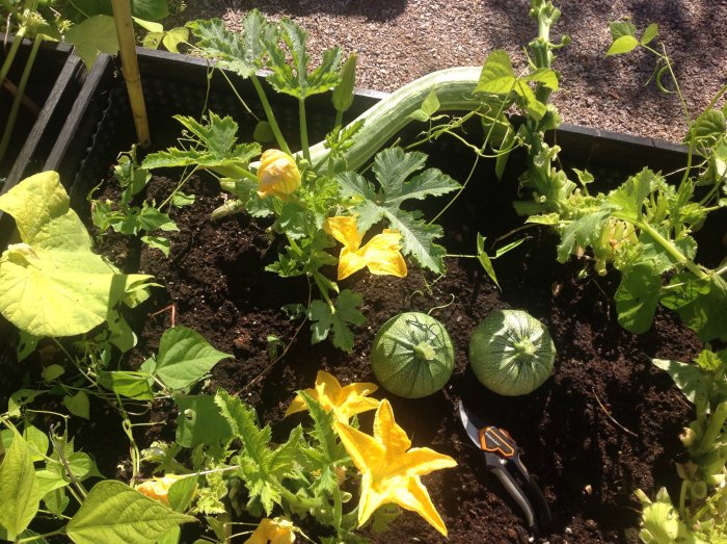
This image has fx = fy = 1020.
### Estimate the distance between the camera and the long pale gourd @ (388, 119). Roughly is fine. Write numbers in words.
five feet

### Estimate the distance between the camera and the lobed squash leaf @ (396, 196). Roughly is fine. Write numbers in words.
five feet

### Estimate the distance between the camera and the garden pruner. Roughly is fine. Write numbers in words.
five feet

